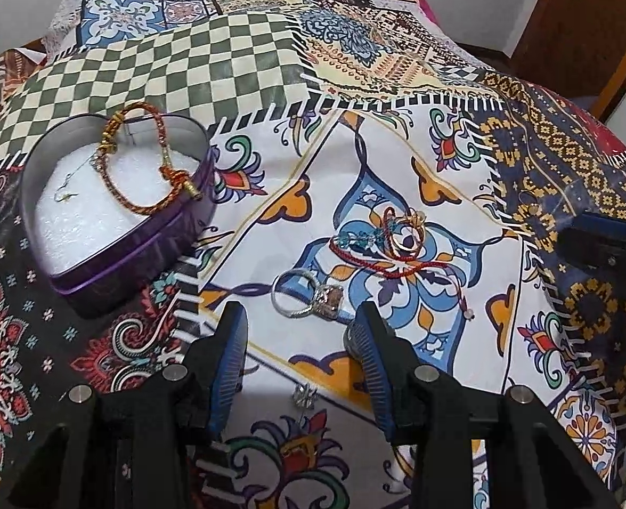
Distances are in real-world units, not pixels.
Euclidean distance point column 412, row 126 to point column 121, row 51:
9 in
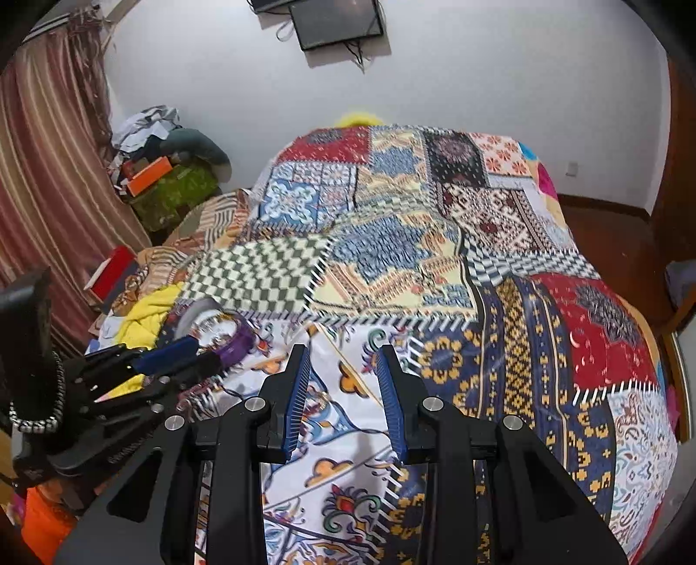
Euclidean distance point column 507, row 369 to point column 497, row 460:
7 in
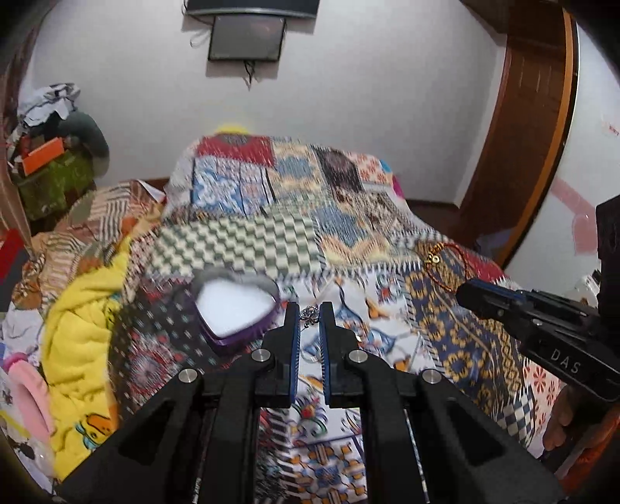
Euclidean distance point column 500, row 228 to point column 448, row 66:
54 in
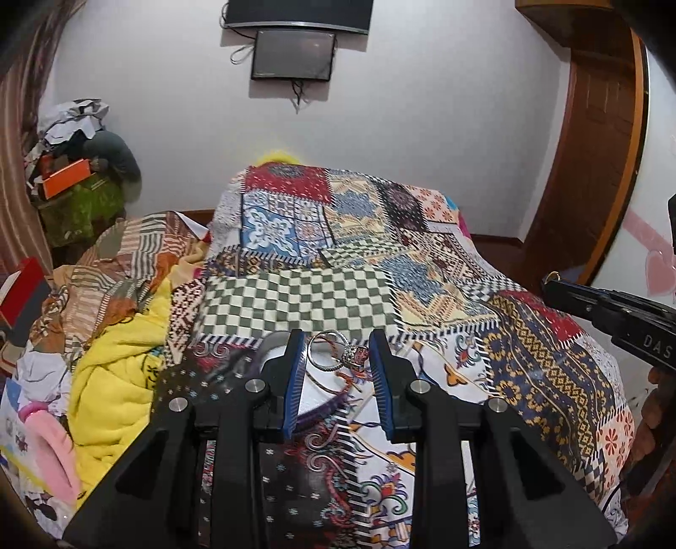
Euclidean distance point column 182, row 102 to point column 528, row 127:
91 in
